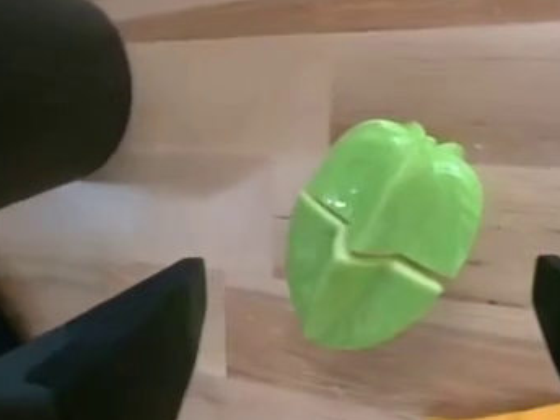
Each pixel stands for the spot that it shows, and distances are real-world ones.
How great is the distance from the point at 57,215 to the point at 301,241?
0.135m

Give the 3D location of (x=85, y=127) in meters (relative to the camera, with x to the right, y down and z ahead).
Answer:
(-0.071, -0.030, 0.198)

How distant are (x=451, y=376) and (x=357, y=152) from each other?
90mm

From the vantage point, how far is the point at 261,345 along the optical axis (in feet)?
0.697

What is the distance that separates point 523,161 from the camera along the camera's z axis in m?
0.162

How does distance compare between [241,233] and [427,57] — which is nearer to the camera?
[427,57]

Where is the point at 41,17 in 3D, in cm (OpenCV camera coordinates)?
(-7.6, -6.2, 17.2)

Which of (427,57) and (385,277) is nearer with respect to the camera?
(385,277)

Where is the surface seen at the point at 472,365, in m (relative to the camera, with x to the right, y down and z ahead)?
(0.067, 0.053, 0.178)

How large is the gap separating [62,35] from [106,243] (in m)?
0.092

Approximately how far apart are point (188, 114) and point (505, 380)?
0.152m

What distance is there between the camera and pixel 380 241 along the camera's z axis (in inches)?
5.69

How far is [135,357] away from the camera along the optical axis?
0.079 m

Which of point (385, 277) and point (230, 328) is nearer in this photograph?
point (385, 277)

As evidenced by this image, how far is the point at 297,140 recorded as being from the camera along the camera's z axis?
193 millimetres

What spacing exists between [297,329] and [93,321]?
13.3cm

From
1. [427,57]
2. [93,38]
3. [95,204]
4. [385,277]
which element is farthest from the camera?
[95,204]

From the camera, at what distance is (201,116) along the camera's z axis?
0.208 meters

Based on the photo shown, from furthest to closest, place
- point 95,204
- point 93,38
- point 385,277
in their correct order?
point 95,204 > point 93,38 > point 385,277

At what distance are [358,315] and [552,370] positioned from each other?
0.070 m

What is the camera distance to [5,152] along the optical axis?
163mm

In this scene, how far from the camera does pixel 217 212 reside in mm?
212

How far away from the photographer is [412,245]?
0.145 metres
